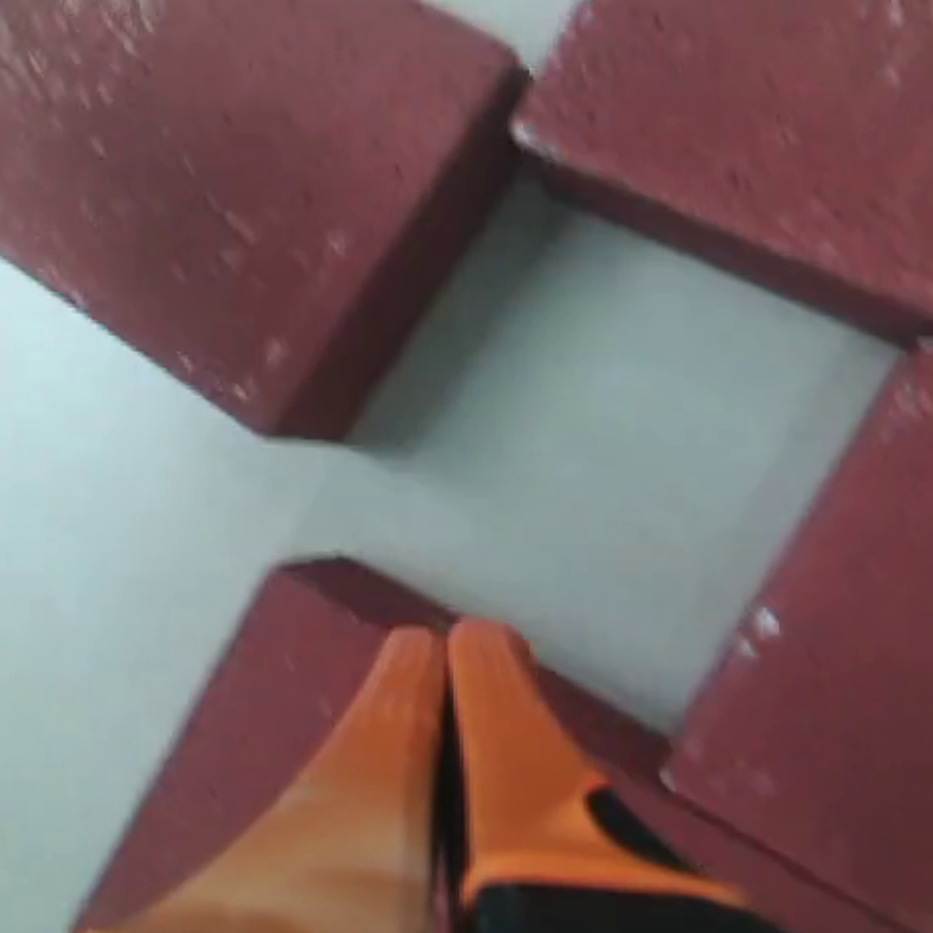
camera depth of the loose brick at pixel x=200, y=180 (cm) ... 24.8
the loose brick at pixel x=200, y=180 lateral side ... left
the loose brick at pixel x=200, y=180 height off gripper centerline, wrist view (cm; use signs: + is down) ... -4.6
